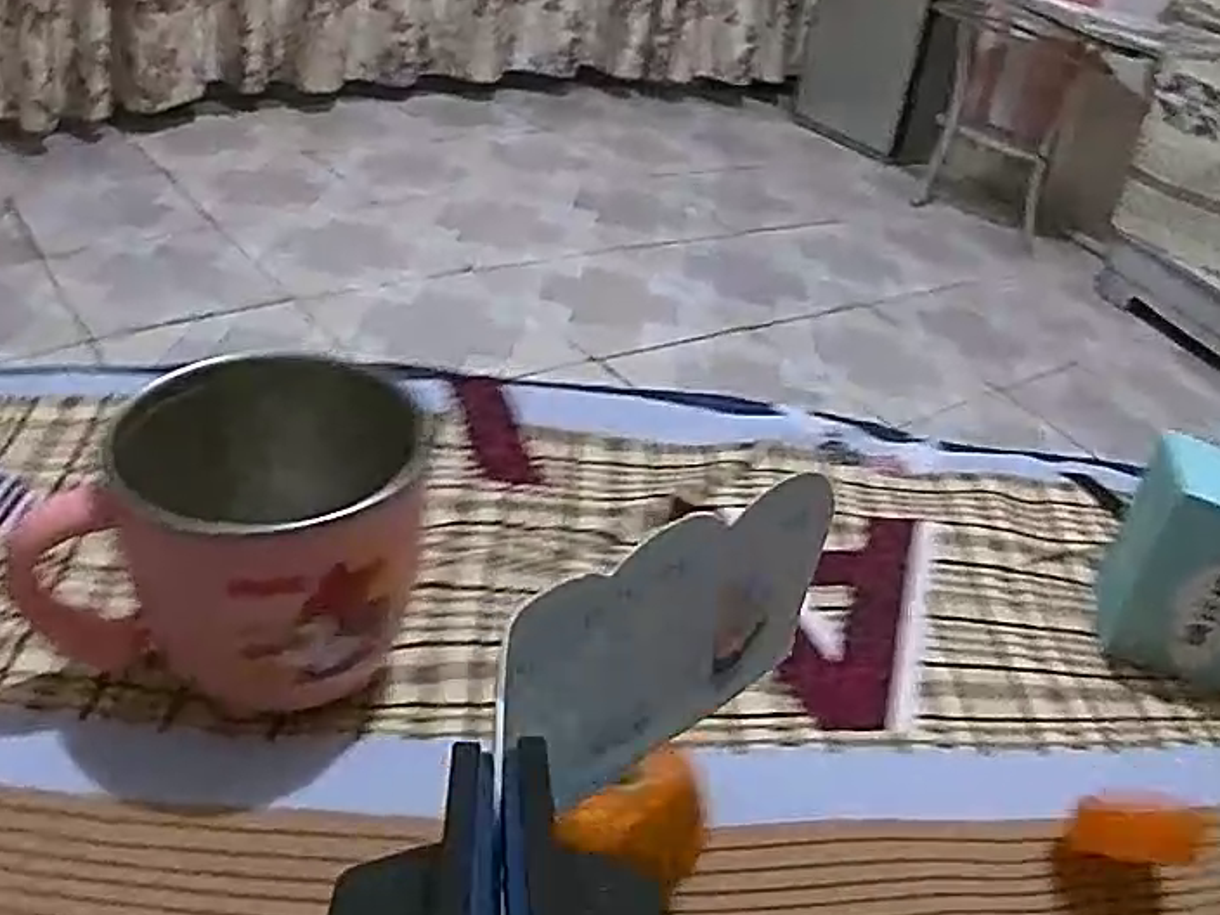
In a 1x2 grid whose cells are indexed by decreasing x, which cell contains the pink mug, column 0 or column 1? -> Column 1.
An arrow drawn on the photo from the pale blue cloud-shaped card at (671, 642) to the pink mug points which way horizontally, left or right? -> Left.
